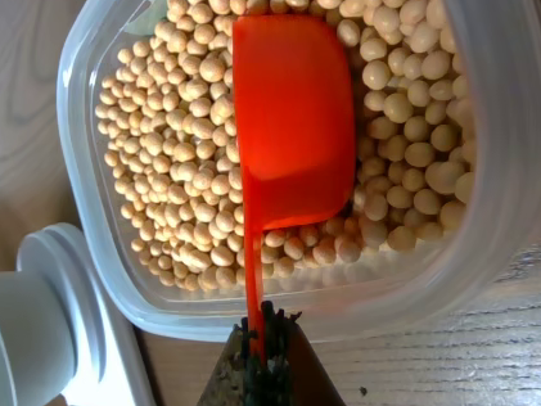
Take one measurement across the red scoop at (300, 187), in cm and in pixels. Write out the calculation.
Actual size: about 2.9 cm
Opposite edges: (243, 191), (352, 184)
Apparent size = sqrt((352 - 243)^2 + (191 - 184)^2) = 109 px
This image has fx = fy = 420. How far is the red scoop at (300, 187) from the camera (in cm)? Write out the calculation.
Depth = focal length * actual size / apparent size = 420 * 2.9 / 109 = 11.2 cm
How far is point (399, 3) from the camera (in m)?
0.10
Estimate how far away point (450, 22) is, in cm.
6.8
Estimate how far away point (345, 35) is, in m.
0.11
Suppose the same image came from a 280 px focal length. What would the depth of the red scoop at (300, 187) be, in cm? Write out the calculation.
Depth = focal length * actual size / apparent size = 280 * 2.9 / 109 = 7.4 cm
